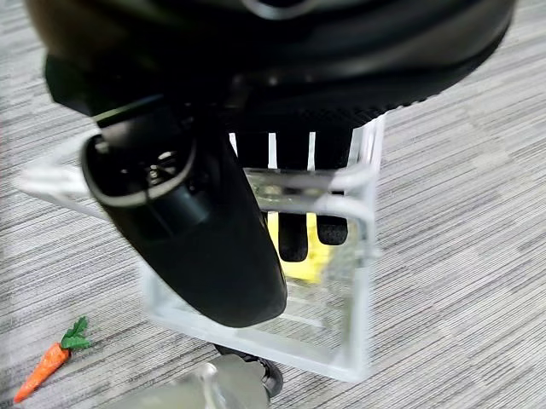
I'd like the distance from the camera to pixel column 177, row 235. Estimated at 6.3 cm.
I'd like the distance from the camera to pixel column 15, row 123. Estimated at 88.5 cm.
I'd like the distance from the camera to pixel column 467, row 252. Estimated at 68.7 cm.
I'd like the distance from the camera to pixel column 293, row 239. Estimated at 13.4 cm.
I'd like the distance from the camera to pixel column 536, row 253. Estimated at 68.5 cm.
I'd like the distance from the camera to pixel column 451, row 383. Estimated at 55.9 cm.
